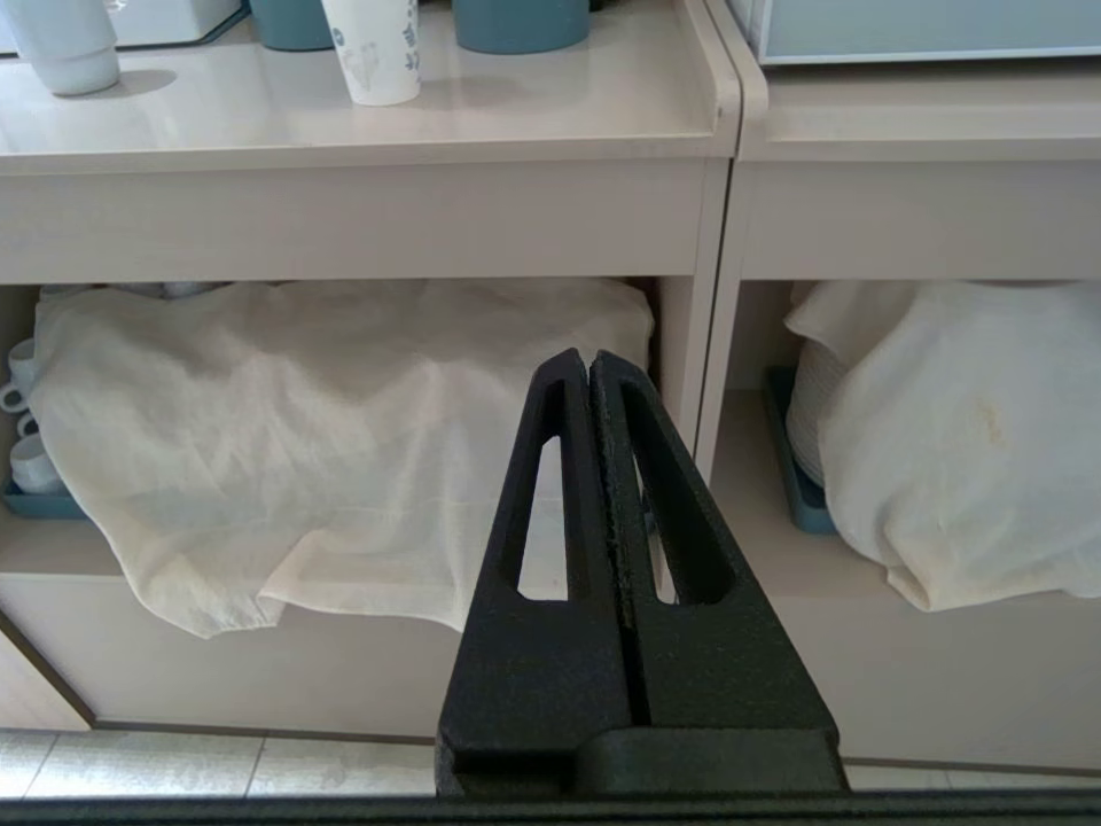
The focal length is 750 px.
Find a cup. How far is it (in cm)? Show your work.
Position in the image: (393, 53)
Opposite edges: (337, 53), (419, 51)
Apparent size = √((419 - 337)² + (53 - 51)²) = 82 px
Physical size ≈ 5.6 cm
Depth = focal length · physical size / apparent size = 750 · 5.6 / 82 = 51.2 cm
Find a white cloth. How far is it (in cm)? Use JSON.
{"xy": [281, 420], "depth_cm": 79.7}
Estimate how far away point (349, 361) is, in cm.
79.1
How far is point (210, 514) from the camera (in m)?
0.86
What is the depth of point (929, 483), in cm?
75.7
